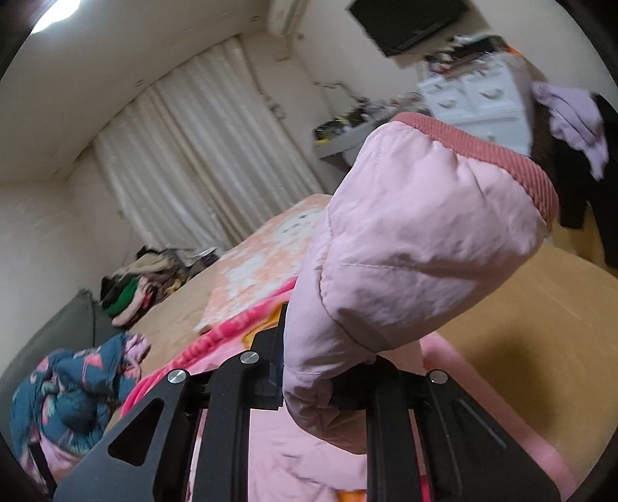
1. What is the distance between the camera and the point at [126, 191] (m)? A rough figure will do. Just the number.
2.1
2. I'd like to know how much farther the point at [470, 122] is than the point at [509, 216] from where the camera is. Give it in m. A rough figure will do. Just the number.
0.7
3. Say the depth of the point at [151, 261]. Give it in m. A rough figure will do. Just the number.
2.1
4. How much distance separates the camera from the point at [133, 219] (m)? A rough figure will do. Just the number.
2.2
